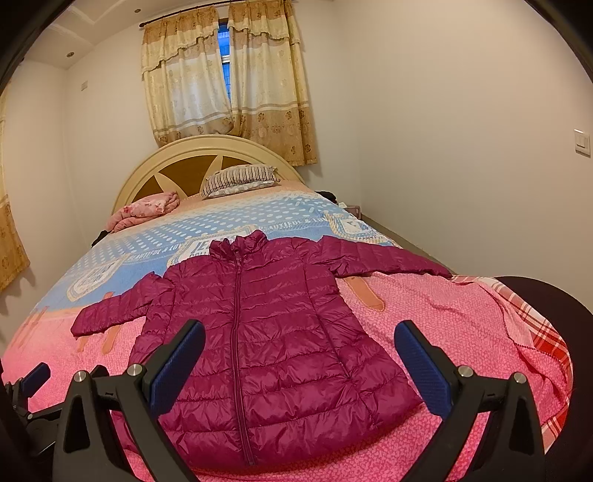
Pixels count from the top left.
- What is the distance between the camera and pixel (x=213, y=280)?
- Approximately 0.52 m
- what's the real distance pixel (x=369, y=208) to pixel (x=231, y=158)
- Approximately 1.36 m
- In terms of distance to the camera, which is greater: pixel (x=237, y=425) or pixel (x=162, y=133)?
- Pixel (x=162, y=133)
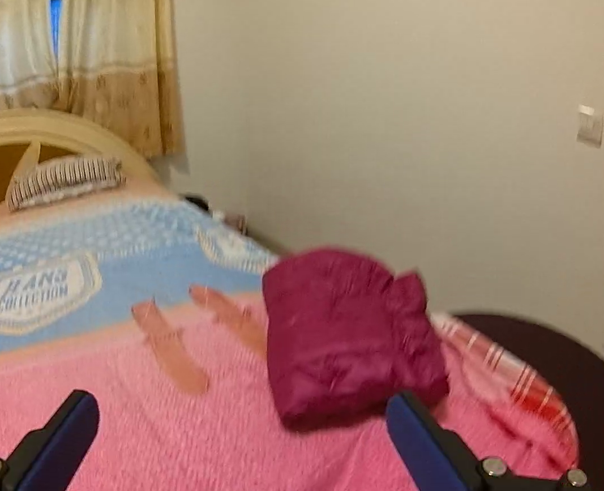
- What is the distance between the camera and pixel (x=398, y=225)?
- Approximately 1.42 m
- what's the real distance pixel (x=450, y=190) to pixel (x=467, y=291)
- Approximately 0.37 m
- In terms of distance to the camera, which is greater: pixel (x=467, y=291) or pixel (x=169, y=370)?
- Pixel (x=467, y=291)
